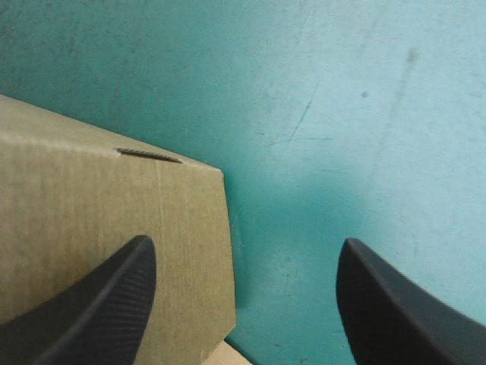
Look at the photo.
In the tool frame, the brown box near (85, 188) is offset from the fingertips by 5.4 cm to the left, 2.1 cm up and 1.4 cm forward.
